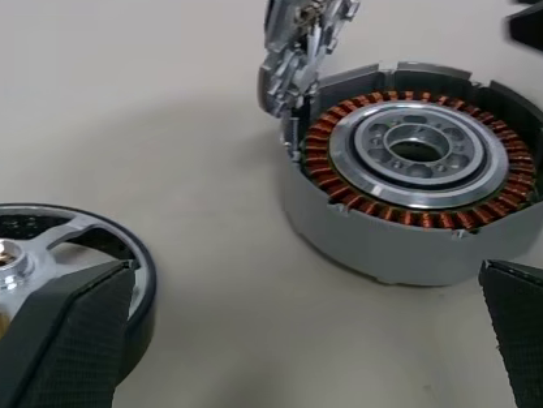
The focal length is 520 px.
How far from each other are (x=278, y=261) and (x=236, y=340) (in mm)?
35

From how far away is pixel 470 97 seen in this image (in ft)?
0.673

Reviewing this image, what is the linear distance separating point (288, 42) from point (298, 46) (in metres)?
0.027

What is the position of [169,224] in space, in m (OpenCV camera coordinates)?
(-0.036, 0.008, 0.185)

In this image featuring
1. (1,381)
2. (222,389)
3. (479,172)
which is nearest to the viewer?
(1,381)

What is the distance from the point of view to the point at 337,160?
0.180 meters

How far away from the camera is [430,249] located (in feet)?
0.512

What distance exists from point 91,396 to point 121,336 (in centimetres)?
1.7

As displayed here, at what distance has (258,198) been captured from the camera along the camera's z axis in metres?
0.197

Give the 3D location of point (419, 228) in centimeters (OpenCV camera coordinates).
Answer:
(4.4, 0.7, 15.2)

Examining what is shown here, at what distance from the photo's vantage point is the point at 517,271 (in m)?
0.091

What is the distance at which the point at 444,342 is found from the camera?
152mm

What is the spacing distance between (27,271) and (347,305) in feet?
0.312

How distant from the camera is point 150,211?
0.620 feet

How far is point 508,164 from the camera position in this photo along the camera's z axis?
0.587 ft

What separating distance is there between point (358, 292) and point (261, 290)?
0.032 meters

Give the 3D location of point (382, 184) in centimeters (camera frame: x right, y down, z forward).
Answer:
(3.6, -0.6, 17.1)

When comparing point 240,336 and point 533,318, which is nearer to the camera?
point 533,318

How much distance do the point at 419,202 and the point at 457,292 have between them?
0.105 ft

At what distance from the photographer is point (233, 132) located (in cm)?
22.3

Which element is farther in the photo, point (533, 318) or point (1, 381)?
point (533, 318)

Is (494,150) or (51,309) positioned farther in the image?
(494,150)

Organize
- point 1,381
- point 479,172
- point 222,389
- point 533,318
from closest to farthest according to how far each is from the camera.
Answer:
point 1,381, point 533,318, point 222,389, point 479,172
